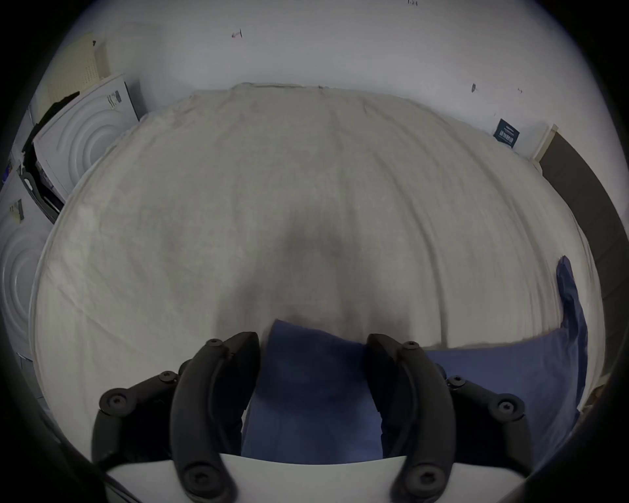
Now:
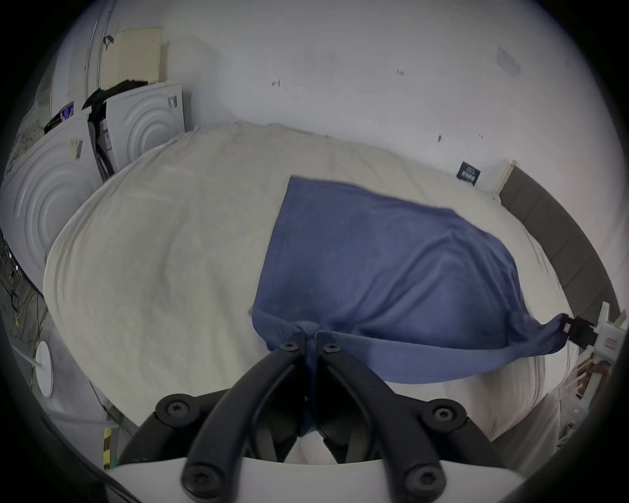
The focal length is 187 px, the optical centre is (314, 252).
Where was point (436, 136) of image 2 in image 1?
[469, 85]
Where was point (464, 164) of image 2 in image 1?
[502, 122]
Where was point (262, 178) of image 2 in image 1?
[174, 213]
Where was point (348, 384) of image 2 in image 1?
on the gripper
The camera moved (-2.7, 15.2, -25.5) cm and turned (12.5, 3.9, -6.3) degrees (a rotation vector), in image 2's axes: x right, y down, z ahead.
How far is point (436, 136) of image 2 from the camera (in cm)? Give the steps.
Same point in image 1: (469, 85)
Lens distortion: too large to triangulate
Depth by eye ≈ 80.4 cm
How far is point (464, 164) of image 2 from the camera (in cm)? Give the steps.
Same point in image 1: (502, 122)
Lens distortion: too large to triangulate
Depth by eye ≈ 85.9 cm
